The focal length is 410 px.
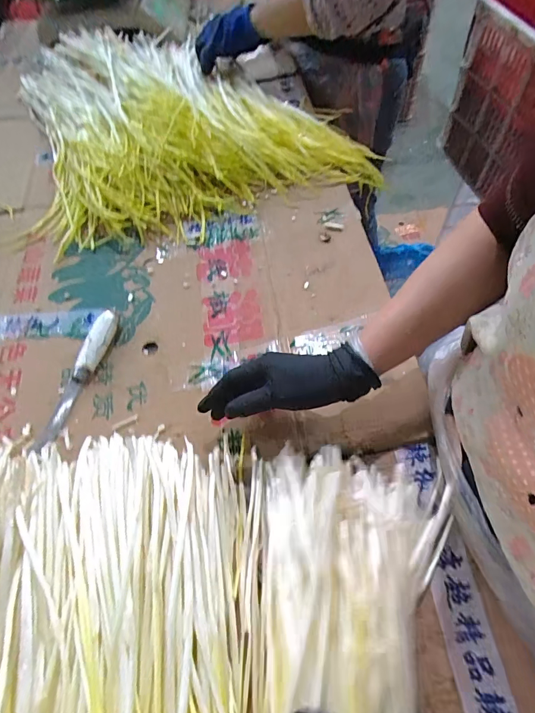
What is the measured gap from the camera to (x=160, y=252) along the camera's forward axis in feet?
1.997

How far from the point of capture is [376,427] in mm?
433

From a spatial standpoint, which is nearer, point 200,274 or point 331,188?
point 200,274

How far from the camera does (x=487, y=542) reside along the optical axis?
12.70 inches

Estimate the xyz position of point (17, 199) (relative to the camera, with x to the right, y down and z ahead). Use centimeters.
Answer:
(-42.1, -26.5, 69.2)

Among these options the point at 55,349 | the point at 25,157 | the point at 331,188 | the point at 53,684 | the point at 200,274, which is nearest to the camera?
the point at 53,684

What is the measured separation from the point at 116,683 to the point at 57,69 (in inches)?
39.12

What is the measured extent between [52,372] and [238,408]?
0.271 m

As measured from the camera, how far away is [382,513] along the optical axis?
34.4cm

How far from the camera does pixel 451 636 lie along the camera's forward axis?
339mm

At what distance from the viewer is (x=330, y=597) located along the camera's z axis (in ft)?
1.050

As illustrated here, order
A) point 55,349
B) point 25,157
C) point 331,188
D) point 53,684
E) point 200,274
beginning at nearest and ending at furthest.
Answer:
point 53,684
point 55,349
point 200,274
point 331,188
point 25,157

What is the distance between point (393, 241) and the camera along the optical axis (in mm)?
1860

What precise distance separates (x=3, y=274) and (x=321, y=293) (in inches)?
17.94

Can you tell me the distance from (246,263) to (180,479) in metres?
0.317

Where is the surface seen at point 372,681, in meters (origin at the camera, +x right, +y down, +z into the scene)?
(0.075, 0.231, 0.285)

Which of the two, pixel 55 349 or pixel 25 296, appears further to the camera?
pixel 25 296

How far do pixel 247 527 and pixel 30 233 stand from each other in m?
0.552

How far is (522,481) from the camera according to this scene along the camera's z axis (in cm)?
24.1

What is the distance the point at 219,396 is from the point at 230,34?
0.681m

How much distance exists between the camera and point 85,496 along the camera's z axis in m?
0.371

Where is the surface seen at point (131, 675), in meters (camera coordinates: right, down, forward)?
(-0.096, 0.225, 0.285)
